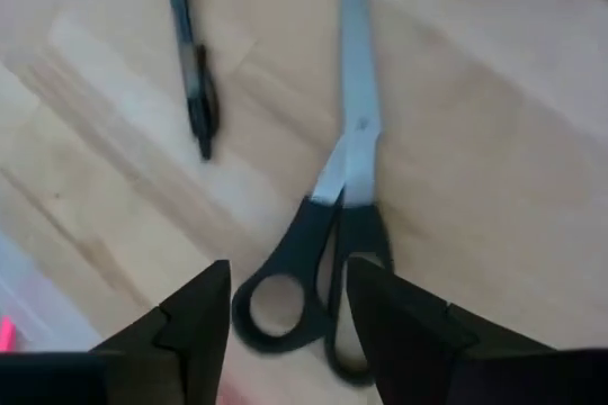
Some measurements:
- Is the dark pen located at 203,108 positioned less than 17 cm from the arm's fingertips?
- Yes.
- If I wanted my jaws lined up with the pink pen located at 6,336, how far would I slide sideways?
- That's 13.7 cm to the left.
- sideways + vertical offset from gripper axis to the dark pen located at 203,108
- The gripper should go 3.2 cm to the left and 4.1 cm up.
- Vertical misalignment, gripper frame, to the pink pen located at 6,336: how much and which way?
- Just 7.1 cm down.
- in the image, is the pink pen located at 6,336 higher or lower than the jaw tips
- In the image, the pink pen located at 6,336 appears lower than the jaw tips.
